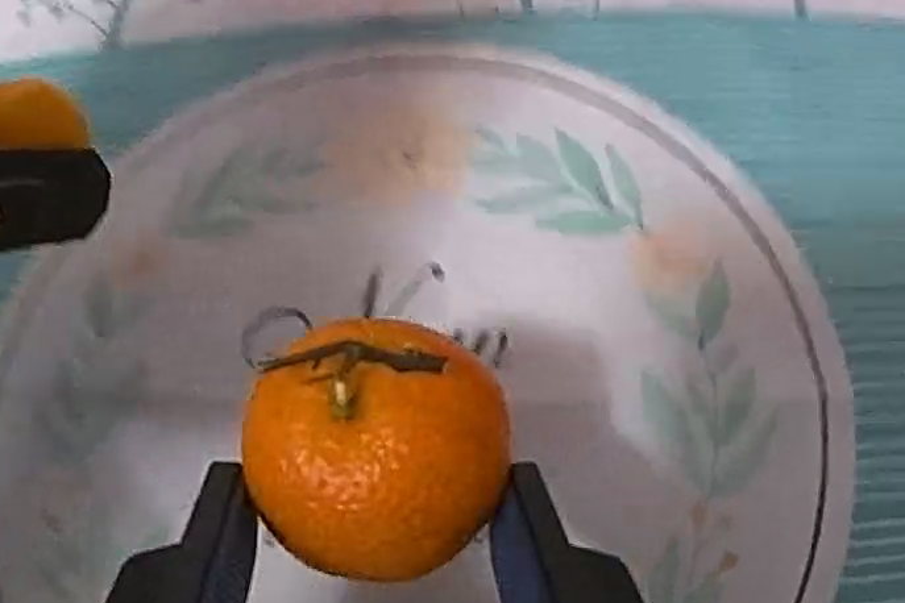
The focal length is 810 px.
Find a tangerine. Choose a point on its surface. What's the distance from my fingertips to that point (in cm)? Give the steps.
Where the fingertips would meet: at (378, 495), depth ≈ 12.9 cm
Tangerine: at (372, 428), depth ≈ 10.5 cm
Forward = object depth - fingertip depth = 10.5 - 12.9 = -2.4 cm
Right of the fingertips ≈ -0.1 cm
Down from the fingertips ≈ -1.6 cm
Total distance = sqrt(forward^2 + right^2 + down^2) = sqrt((-2.4)^2 + (-0.1)^2 + (-1.6)^2) = 2.9 cm
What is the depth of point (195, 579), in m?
0.091
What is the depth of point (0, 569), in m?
0.166
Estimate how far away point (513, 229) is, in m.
0.182
